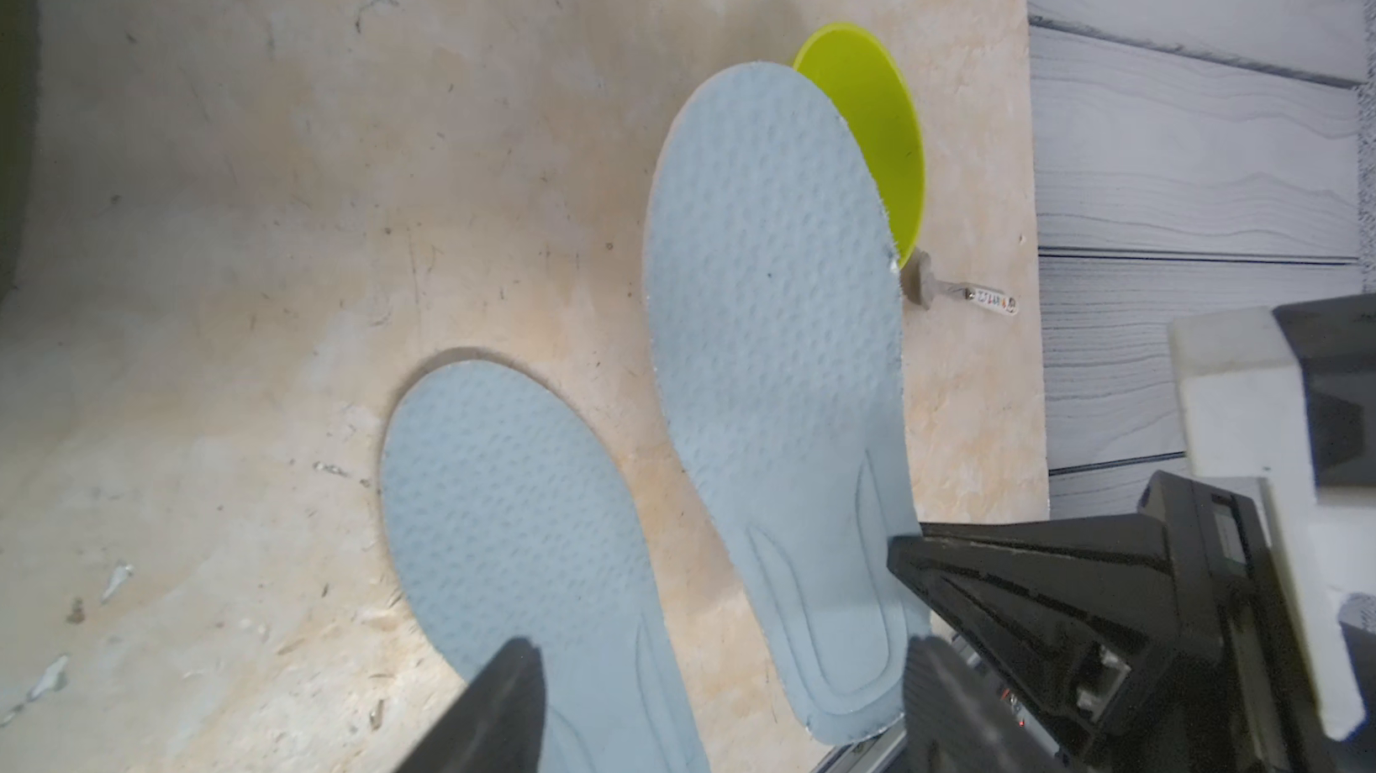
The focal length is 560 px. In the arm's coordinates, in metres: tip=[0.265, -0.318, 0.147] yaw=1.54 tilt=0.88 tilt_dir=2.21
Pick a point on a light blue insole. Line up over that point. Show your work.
Light blue insole: pixel (507, 506)
Going straight down, the gripper lands at: (443, 499)
Offset right in the picture: about 0.022 m
Offset up in the picture: about -0.005 m
Picture right, in the arm's axes = (cos(yaw), sin(yaw)) = (cos(1.54), sin(1.54)) = (0.031, 1.000)
Picture up, in the arm's axes = (-sin(yaw), cos(yaw)) = (-1.000, 0.031)
Move = offset right * picture right + offset up * picture up = 0.022 * (0.031, 1.000) + (-0.005) * (-1.000, 0.031) = (0.006, 0.022) m
New position = tip + move = (0.265, -0.318) + (0.006, 0.022) = (0.271, -0.296) m
Length of the move = sqrt(0.006^2 + 0.022^2) = 0.023 m
Lined up before moving (within 0.02 m)? 0.023 >= 0.02, so no
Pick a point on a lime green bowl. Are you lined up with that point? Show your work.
Lime green bowl: pixel (843, 58)
Going straight down, the gripper lands at: (443, 499)
Offset right in the picture: about 0.172 m
Offset up in the picture: about 0.178 m
Picture right, in the arm's axes = (cos(yaw), sin(yaw)) = (cos(1.54), sin(1.54)) = (0.031, 1.000)
Picture up, in the arm's axes = (-sin(yaw), cos(yaw)) = (-1.000, 0.031)
Move = offset right * picture right + offset up * picture up = 0.172 * (0.031, 1.000) + 0.178 * (-1.000, 0.031) = (-0.173, 0.178) m
New position = tip + move = (0.265, -0.318) + (-0.173, 0.178) = (0.092, -0.140) m
Length of the move = sqrt((-0.173)^2 + 0.178^2) = 0.248 m
Lined up (within 0.02 m)? 0.248 >= 0.02, so no
